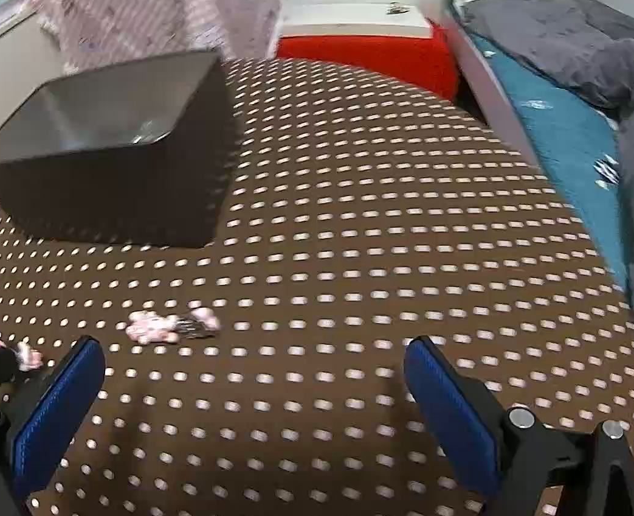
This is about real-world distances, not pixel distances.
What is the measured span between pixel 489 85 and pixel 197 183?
3.445ft

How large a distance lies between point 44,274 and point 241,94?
0.194 metres

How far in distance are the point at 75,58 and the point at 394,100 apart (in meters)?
1.031

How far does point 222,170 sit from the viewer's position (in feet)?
0.659

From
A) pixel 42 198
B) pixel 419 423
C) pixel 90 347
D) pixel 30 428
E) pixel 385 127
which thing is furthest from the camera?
pixel 385 127

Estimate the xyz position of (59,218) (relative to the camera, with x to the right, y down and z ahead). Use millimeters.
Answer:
(-142, -21, 172)

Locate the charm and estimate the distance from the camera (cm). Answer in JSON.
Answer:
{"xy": [31, 356], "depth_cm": 13.9}

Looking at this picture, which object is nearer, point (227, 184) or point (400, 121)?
point (227, 184)

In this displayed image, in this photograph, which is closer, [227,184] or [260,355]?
[260,355]

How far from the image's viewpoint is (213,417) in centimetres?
13.4

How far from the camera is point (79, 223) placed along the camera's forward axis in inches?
6.80

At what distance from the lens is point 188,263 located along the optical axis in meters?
0.178

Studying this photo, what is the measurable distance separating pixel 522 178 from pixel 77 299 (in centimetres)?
26.7

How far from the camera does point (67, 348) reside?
0.149 metres

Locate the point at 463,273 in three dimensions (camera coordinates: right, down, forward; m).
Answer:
(0.071, 0.008, 0.171)

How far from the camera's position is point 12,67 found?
61.7cm

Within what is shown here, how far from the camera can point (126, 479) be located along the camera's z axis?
116mm

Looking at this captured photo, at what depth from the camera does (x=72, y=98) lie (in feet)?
0.669
